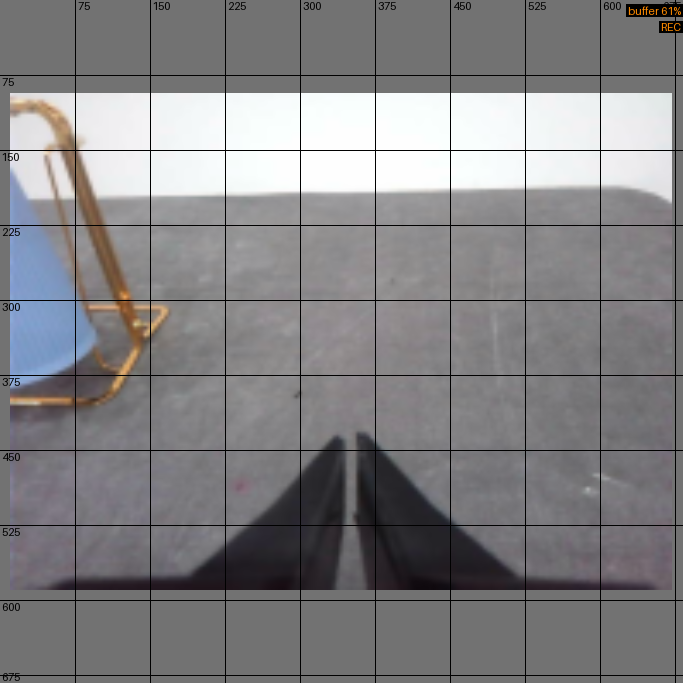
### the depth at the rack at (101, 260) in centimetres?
Approx. 31.4 centimetres.

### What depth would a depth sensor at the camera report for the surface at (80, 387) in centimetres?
Approx. 32.6 centimetres.

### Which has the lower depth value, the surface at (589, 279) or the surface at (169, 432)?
The surface at (169, 432).

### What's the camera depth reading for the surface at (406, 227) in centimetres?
Approx. 56.4 centimetres.

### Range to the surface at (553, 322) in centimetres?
Approx. 37.7 centimetres.

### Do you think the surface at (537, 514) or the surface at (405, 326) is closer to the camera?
The surface at (537, 514).

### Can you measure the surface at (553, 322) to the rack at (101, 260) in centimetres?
Approx. 33.7 centimetres.

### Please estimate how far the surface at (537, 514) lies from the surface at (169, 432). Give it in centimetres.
Approx. 21.2 centimetres.

